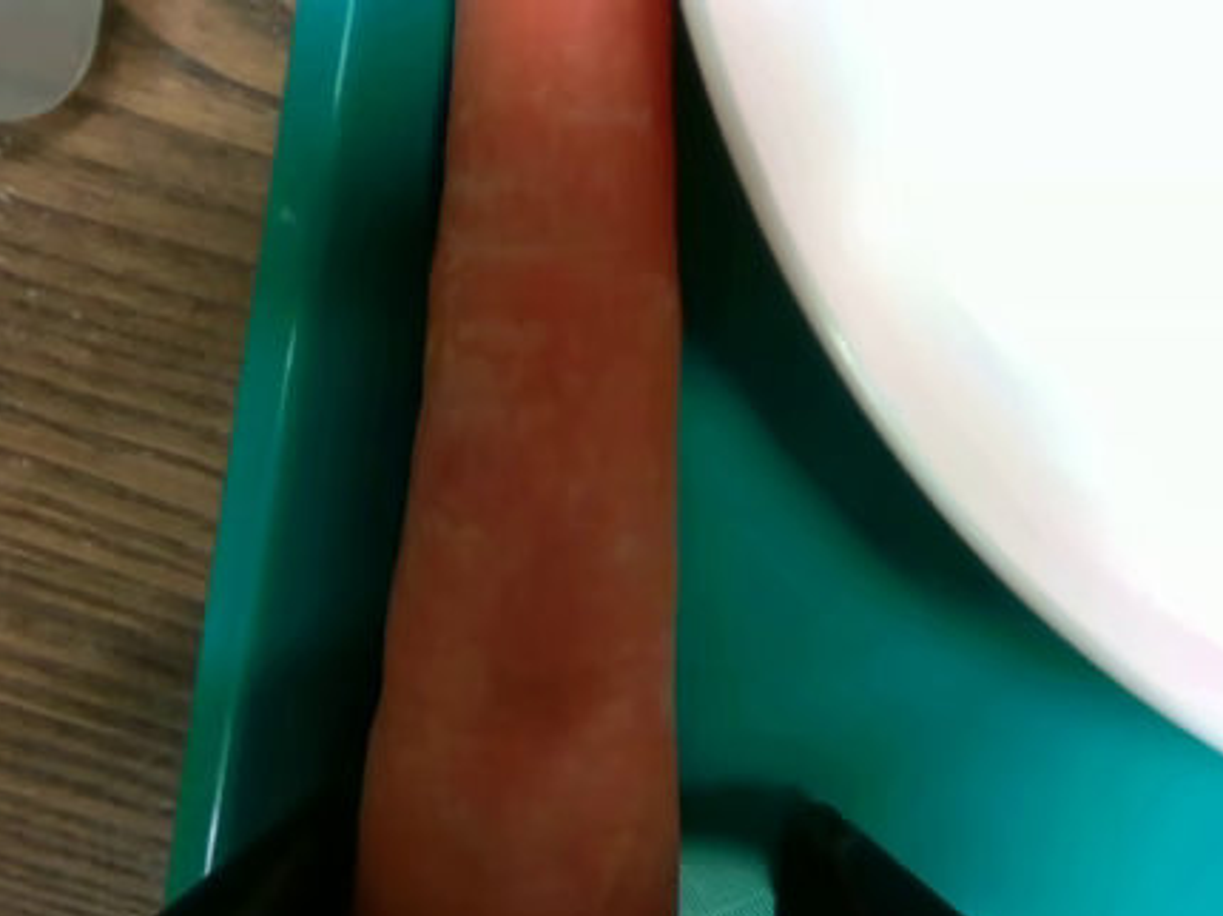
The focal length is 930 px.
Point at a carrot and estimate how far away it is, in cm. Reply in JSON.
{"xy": [516, 883], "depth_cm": 6.8}
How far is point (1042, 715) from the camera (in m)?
0.093
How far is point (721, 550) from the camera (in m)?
0.092
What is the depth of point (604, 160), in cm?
6.9
